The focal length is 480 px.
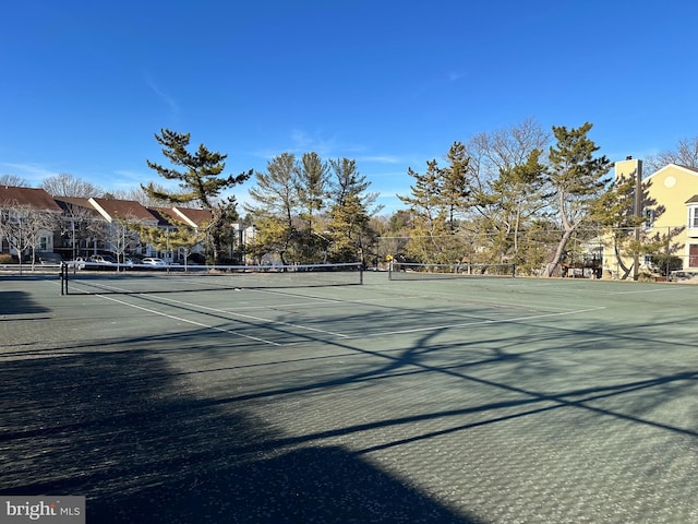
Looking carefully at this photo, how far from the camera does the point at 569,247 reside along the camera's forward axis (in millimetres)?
31406

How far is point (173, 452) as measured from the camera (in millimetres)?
3199

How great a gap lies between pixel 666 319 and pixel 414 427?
364 inches

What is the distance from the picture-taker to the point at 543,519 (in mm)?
2461

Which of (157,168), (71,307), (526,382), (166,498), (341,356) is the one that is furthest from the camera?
(157,168)

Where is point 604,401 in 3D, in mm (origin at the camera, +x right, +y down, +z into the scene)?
(2350, 1278, 4438)

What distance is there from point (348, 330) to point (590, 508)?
622 cm

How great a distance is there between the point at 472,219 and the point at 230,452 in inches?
1397

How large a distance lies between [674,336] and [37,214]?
53160 millimetres

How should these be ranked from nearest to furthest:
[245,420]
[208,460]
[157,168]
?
[208,460], [245,420], [157,168]

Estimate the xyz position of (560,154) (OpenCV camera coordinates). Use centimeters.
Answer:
(1327, -675, 3036)

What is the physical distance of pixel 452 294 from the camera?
16797 millimetres

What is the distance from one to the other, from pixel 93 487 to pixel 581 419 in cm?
356

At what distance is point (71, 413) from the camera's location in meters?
3.98

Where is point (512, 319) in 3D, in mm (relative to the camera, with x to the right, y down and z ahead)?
(3463, 1216, 10258)

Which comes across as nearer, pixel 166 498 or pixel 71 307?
pixel 166 498

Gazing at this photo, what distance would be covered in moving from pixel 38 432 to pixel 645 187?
38.1 meters

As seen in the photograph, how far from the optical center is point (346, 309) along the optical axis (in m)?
12.0

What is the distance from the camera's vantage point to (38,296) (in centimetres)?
1450

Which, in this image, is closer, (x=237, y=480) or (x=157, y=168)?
(x=237, y=480)

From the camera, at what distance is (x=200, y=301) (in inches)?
534

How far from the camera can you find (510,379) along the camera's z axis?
5.20 m

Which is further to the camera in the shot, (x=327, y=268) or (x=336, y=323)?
(x=327, y=268)
